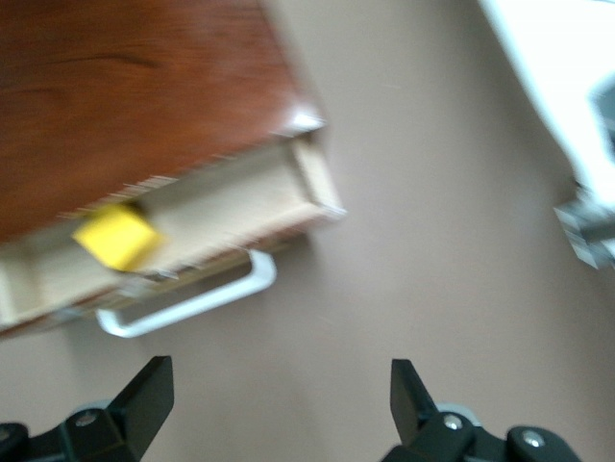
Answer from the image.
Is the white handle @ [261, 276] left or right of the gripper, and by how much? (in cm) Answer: 3.7 cm to the left
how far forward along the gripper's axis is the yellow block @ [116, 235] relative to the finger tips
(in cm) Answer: 19.7 cm
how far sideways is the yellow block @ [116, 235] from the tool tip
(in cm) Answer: 17.2 cm to the left
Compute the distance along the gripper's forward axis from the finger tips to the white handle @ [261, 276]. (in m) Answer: 0.227 m
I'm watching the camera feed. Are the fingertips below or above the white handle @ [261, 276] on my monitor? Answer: below
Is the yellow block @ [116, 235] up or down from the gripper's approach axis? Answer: up
